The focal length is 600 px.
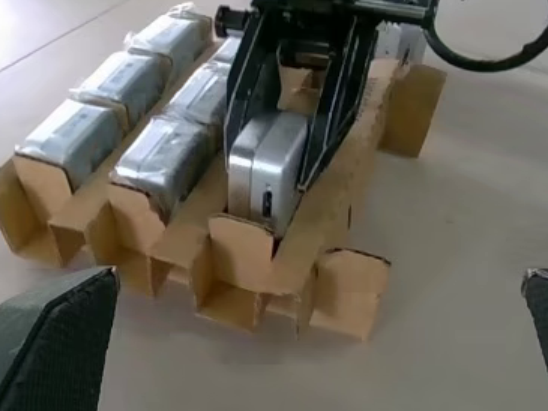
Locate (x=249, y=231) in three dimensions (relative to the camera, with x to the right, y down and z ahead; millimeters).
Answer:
(-9, 10, 213)

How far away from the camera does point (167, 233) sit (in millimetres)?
225

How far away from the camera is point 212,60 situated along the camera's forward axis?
29.0cm

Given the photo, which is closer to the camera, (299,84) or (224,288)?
(224,288)

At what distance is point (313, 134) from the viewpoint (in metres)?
0.221

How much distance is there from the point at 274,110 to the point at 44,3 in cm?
26.9

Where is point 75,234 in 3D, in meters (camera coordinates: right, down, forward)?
(-0.079, 0.012, 0.234)

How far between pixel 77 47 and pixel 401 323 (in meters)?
0.277

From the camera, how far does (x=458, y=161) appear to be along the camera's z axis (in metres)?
0.318

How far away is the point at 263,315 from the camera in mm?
232

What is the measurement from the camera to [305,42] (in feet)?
0.787

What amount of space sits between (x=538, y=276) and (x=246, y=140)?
13.9 centimetres

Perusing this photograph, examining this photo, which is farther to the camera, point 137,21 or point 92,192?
point 137,21

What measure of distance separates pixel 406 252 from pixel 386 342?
0.169 feet

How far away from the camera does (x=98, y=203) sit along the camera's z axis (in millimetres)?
231

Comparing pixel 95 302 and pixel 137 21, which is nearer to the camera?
pixel 95 302

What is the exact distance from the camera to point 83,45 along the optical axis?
1.272 feet

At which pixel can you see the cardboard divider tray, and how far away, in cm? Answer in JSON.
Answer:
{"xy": [234, 269], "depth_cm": 22.8}
